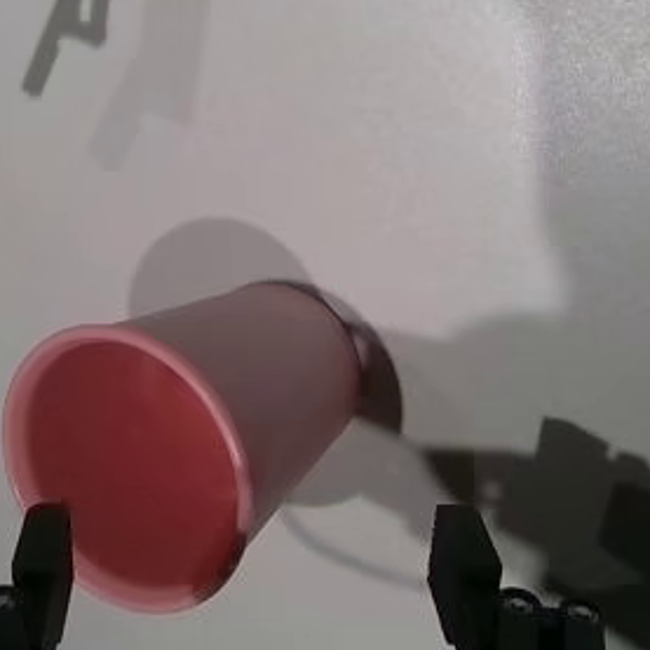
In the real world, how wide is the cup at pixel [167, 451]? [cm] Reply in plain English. In reality, the cup at pixel [167, 451] is 6.1 cm wide.
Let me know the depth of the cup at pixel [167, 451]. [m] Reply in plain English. The z-distance from the camera to the cup at pixel [167, 451] is 0.254 m.
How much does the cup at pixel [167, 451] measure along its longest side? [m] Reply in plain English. Taking its longest dimension, the cup at pixel [167, 451] measures about 0.093 m.
